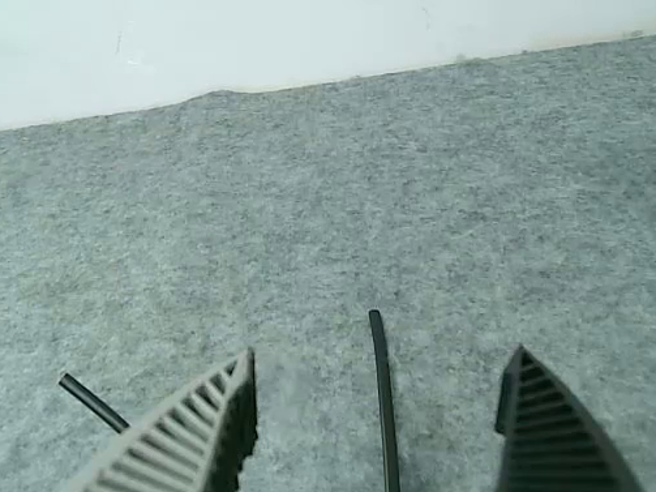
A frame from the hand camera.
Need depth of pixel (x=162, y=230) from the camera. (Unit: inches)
13.7 in.
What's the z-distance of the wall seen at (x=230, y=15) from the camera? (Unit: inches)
16.7 in.
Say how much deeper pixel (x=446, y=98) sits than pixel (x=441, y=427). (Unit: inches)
7.3 in.
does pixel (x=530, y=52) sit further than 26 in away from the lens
No.
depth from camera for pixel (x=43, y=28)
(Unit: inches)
16.6 in.
